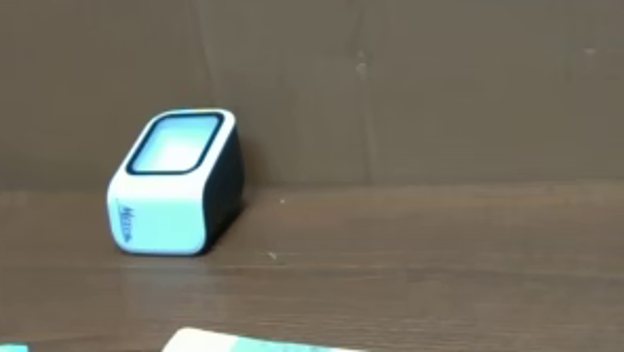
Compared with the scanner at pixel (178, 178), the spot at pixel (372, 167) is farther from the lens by 9.5 cm.
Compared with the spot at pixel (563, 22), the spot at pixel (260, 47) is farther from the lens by 8.7 cm.
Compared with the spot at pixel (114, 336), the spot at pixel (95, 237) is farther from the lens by 16.5 cm.
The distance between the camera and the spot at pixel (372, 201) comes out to 62.0 cm.
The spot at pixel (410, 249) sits 52.9 cm from the camera.
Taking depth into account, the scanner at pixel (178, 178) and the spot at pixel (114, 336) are 14.5 cm apart.
